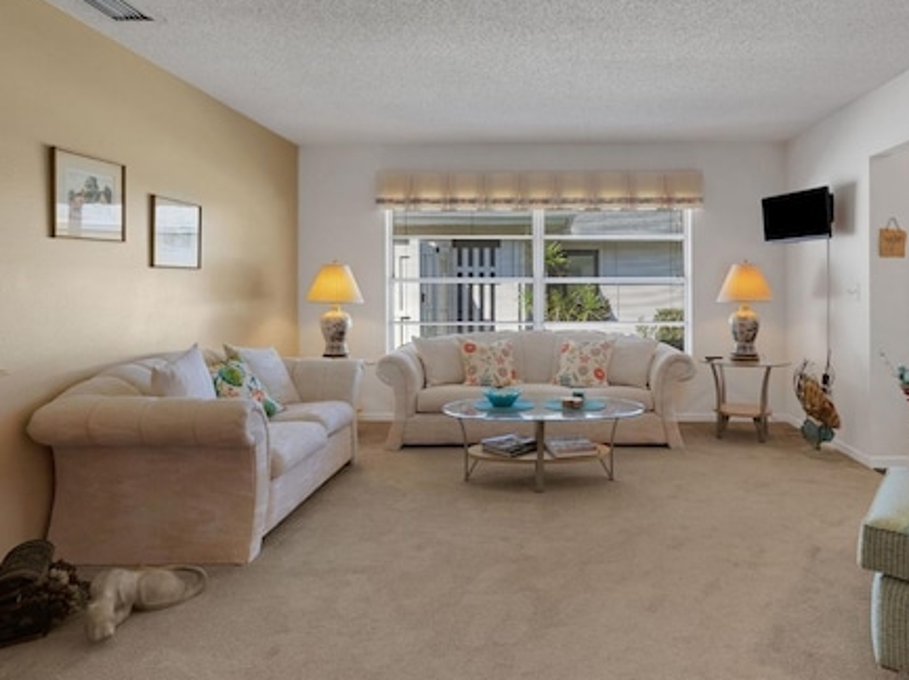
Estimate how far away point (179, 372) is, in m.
3.572
